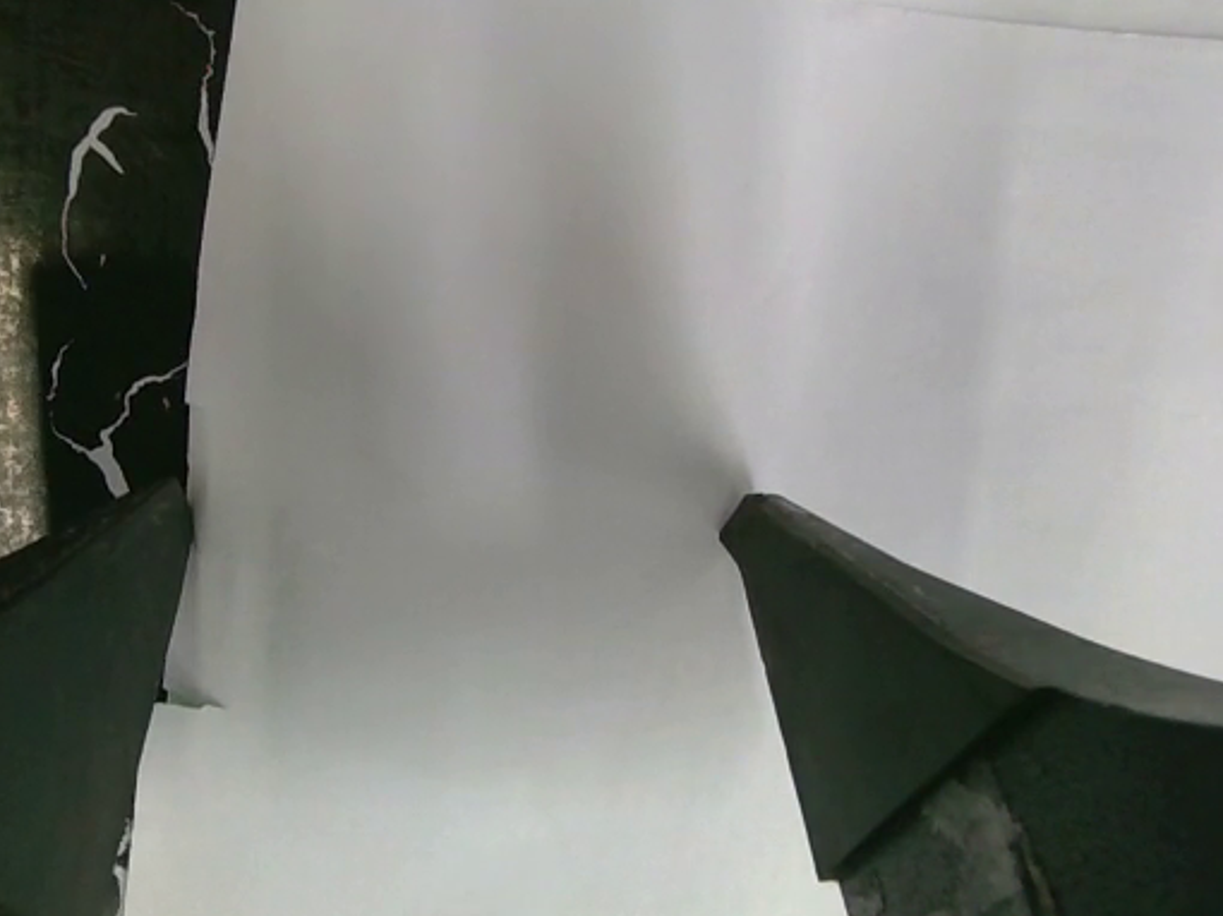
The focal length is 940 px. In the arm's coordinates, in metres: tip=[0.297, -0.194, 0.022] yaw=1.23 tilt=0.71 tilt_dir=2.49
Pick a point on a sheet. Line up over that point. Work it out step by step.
Sheet: at (588, 248)
Where the gripper would land: (454, 499)
Error right in the picture: about 0.022 m
Error up in the picture: about 0.042 m
Picture right, in the arm's axes = (cos(yaw), sin(yaw)) = (cos(1.23), sin(1.23)) = (0.334, 0.942)
Picture up, in the arm's axes = (-sin(yaw), cos(yaw)) = (-0.942, 0.334)
Move = error right * picture right + error up * picture up = 0.022 * (0.334, 0.942) + 0.042 * (-0.942, 0.334) = (-0.032, 0.035) m
Target = tip + move = (0.297, -0.194) + (-0.032, 0.035) = (0.265, -0.159) m
Length of the move = sqrt((-0.032)^2 + 0.035^2) = 0.047 m
Lined up before moving (within 0.02 m)? 0.047 >= 0.02, so no
